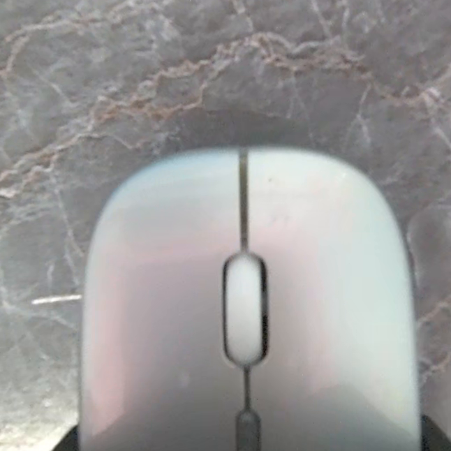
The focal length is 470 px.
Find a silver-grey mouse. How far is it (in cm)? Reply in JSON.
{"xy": [250, 426], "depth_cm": 7.0}
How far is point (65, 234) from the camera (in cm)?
9.7
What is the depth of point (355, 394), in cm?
7.1
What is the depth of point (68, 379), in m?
0.100
